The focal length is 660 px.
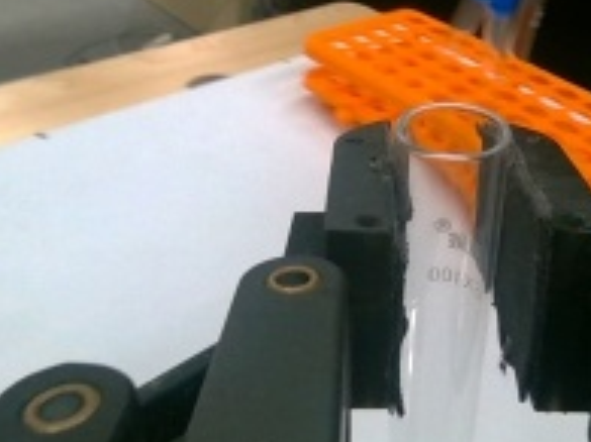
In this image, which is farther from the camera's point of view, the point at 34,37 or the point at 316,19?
the point at 34,37

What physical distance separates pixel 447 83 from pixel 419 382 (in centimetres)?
34.0

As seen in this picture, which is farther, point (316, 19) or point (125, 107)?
point (316, 19)

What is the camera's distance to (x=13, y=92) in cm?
47.9

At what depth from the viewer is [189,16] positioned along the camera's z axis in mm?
2124

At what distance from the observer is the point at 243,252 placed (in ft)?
1.133

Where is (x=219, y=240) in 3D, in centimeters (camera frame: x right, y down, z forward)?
(-3.8, 1.0, 35.2)

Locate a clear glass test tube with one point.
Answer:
(447, 307)

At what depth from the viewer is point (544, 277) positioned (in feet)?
0.257

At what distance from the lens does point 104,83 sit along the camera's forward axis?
503 mm

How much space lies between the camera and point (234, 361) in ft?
0.205

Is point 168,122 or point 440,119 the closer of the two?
point 440,119

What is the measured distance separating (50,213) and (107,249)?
0.133 ft

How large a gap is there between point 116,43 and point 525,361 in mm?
2070

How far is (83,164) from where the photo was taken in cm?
39.0

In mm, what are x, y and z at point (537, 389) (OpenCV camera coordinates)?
(31, 22, 83)

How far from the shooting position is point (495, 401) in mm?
287

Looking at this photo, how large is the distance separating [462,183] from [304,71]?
43.3 cm
